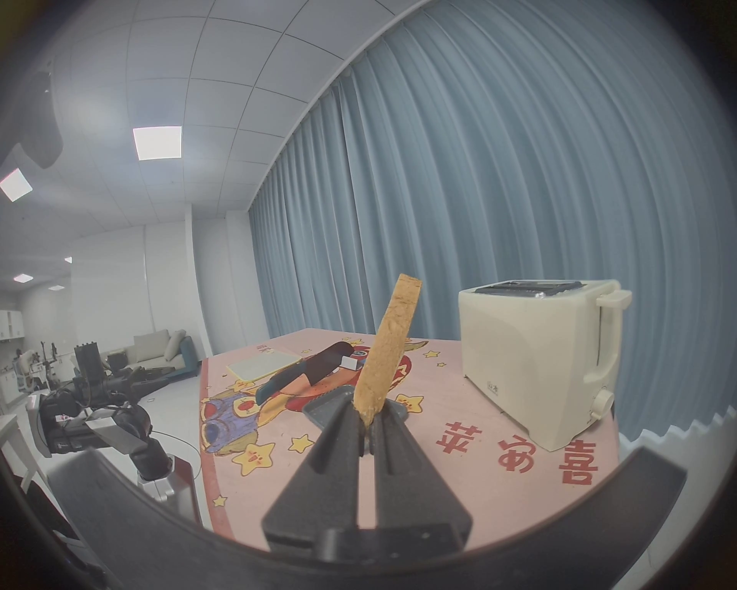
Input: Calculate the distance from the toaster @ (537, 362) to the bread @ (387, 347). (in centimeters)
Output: About 18.4 centimeters.
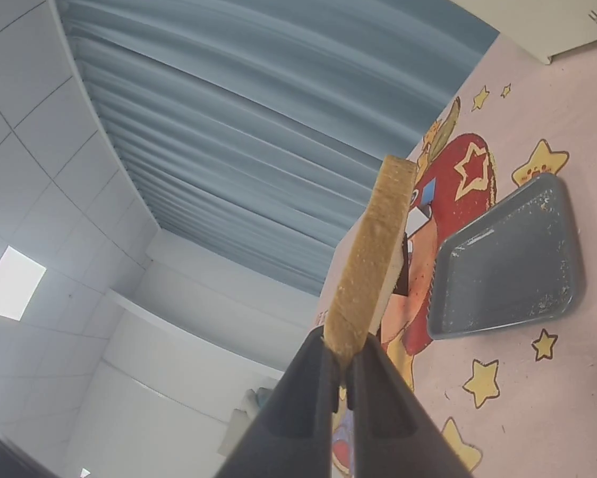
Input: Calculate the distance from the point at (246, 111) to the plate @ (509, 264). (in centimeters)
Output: About 137.1 centimeters.
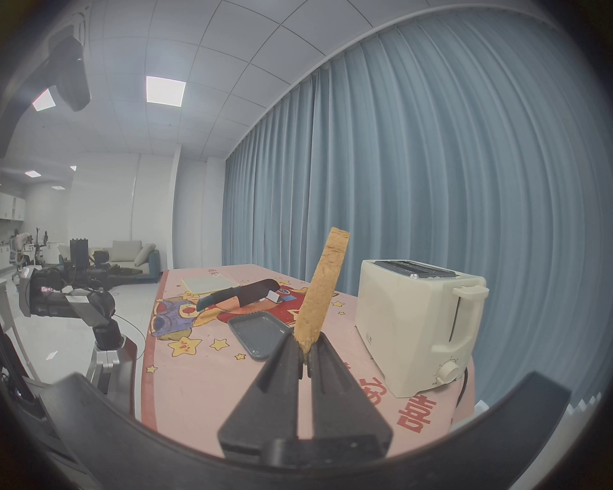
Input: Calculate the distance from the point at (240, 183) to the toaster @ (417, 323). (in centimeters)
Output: About 322.7 centimeters.
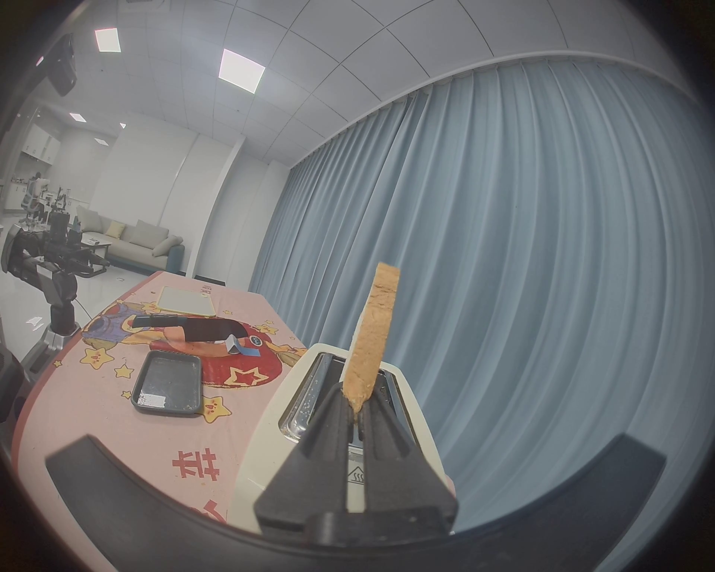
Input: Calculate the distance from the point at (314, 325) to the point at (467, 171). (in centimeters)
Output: About 143.6 centimeters.
